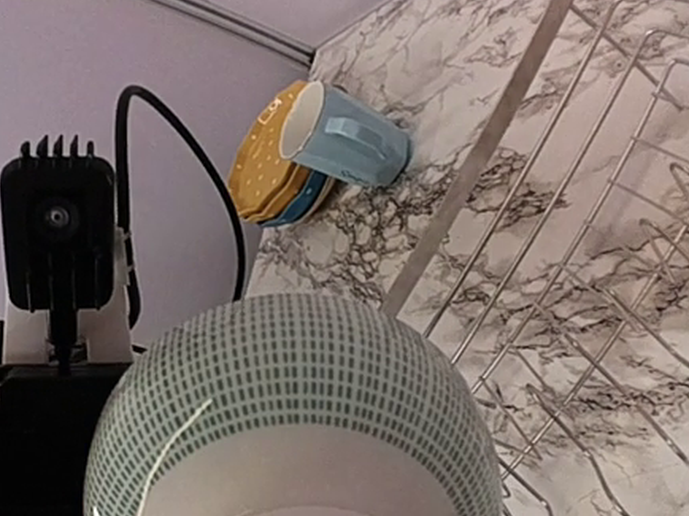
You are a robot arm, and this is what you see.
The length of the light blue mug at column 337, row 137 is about 4.9 in.
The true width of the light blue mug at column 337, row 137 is 2.9 in.
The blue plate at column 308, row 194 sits 24.4 in from the camera.
